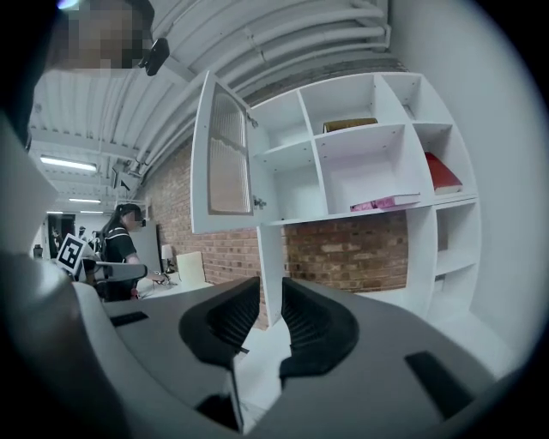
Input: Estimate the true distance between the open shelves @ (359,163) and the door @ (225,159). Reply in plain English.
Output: From the open shelves @ (359,163) to the door @ (225,159) it is 655 mm.
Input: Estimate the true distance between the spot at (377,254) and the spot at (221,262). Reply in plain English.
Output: From the spot at (377,254) to the spot at (221,262) it is 1171 mm.
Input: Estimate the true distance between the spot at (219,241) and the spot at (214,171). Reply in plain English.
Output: From the spot at (219,241) to the spot at (214,171) it is 864 mm.
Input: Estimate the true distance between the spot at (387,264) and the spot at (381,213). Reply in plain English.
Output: From the spot at (387,264) to the spot at (381,213) it is 293 mm.
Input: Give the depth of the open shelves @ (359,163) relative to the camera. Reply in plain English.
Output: Looking through the camera, the open shelves @ (359,163) is about 587 mm away.
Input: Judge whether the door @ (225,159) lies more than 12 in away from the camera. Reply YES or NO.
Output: YES
